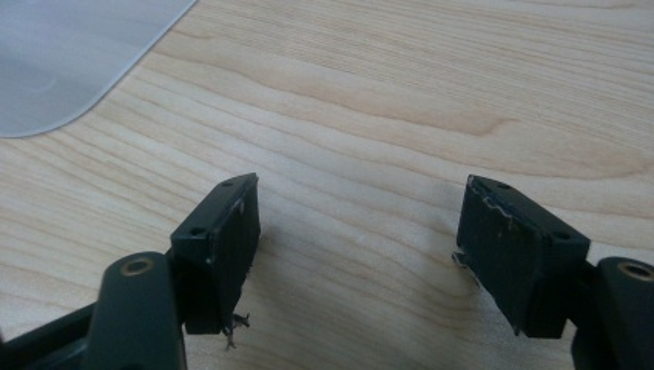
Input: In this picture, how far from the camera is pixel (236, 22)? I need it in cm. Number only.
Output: 16.1
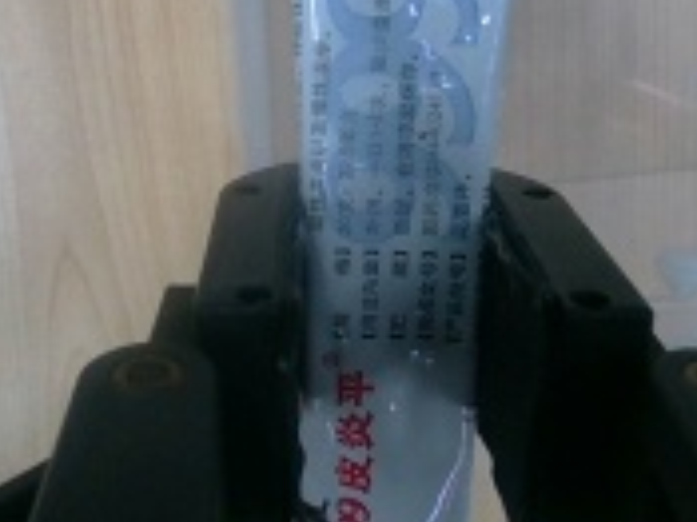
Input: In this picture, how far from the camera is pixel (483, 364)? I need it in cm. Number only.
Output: 9.3
